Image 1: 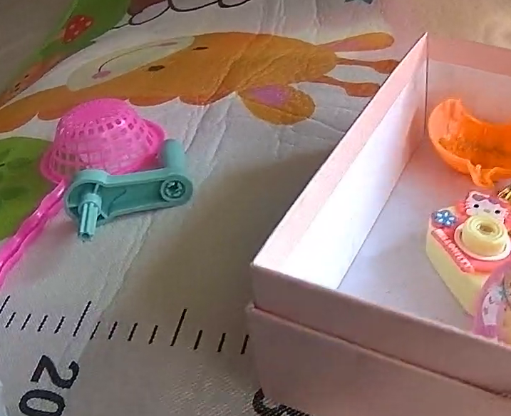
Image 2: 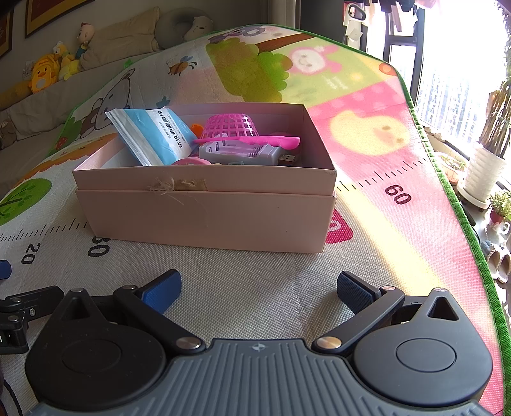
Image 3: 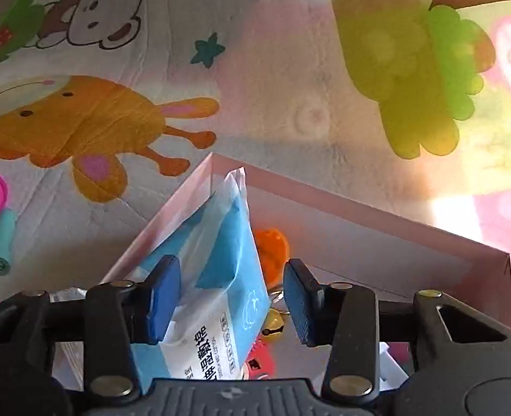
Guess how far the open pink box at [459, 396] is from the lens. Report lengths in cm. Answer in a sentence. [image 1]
The distance between the lens and the open pink box at [459, 396] is 12.9 centimeters.
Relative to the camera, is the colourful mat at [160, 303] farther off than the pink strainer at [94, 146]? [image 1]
no
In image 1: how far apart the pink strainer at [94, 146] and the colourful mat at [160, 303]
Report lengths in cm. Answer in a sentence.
In the real scene, the pink strainer at [94, 146] and the colourful mat at [160, 303] are separated by 12.2 centimeters, point to point.
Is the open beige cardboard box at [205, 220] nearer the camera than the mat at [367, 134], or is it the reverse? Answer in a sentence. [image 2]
Between the mat at [367, 134] and the open beige cardboard box at [205, 220], the nearer to the camera turns out to be the open beige cardboard box.
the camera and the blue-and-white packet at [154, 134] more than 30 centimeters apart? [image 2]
no
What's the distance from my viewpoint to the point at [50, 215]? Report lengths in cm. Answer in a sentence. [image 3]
The point at [50, 215] appears at a camera distance of 27.6 centimeters.
